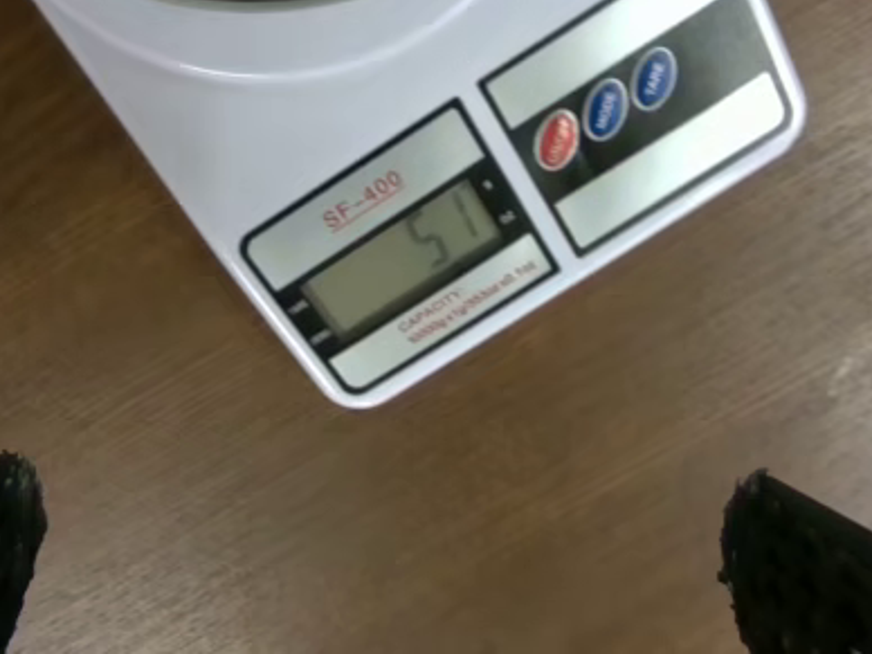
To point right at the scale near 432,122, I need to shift 9 millimetres to the right and 20 millimetres up.
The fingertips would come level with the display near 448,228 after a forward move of 106 millimetres.
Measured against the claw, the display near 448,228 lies right.
